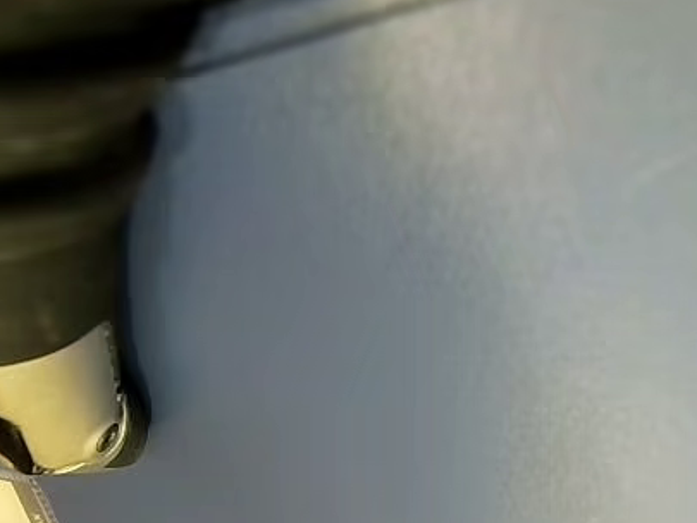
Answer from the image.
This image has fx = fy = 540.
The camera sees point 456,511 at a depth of 7.9 centimeters.
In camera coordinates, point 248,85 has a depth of 6.2 centimeters.
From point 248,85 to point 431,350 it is 3.8 centimeters.
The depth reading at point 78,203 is 6.0 centimeters.
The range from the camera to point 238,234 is 6.9 centimeters.
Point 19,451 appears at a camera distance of 7.3 centimeters.
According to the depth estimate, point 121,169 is 6.2 centimeters from the camera.
